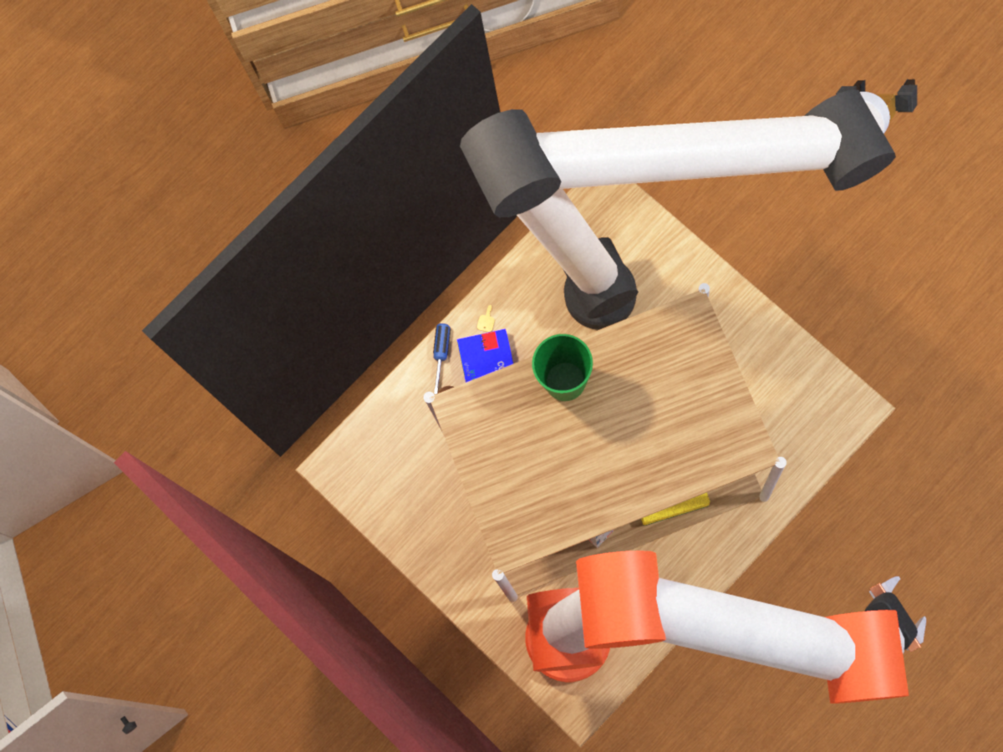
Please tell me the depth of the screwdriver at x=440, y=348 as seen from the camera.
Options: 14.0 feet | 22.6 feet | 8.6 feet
8.6 feet
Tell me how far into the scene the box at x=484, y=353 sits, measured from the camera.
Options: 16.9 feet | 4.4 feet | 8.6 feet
8.6 feet
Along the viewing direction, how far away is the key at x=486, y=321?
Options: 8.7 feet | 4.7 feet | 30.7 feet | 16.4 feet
8.7 feet
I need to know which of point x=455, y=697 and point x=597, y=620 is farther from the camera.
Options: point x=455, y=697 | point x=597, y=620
point x=455, y=697
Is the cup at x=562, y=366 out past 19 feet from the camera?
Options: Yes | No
No
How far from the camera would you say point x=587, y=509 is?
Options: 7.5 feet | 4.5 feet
7.5 feet
